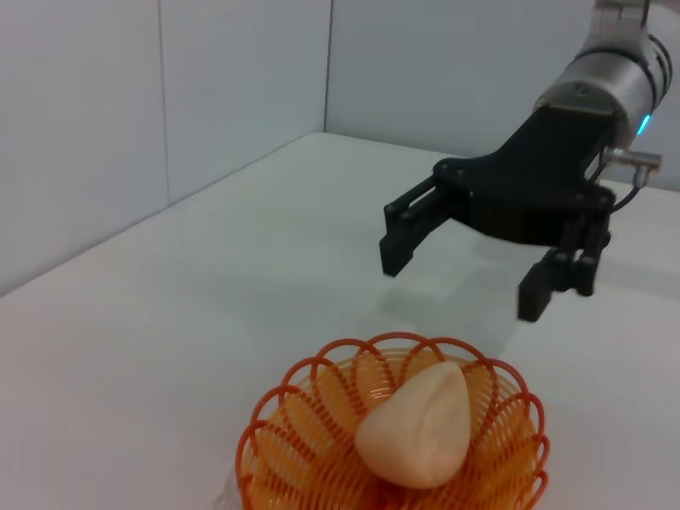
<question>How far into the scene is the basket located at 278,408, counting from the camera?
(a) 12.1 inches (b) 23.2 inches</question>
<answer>a</answer>
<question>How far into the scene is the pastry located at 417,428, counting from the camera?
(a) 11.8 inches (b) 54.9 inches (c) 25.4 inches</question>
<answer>a</answer>
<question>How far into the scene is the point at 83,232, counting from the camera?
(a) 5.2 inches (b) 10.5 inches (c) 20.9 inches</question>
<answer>c</answer>
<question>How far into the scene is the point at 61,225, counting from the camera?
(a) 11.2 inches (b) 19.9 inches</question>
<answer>b</answer>
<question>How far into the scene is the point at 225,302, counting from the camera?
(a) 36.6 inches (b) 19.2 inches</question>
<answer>b</answer>
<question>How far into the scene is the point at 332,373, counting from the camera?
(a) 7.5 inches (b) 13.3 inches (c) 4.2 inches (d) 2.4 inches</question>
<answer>b</answer>
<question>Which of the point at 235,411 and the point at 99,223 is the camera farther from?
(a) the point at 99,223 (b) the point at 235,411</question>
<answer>a</answer>
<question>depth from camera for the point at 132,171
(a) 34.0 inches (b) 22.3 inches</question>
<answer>b</answer>
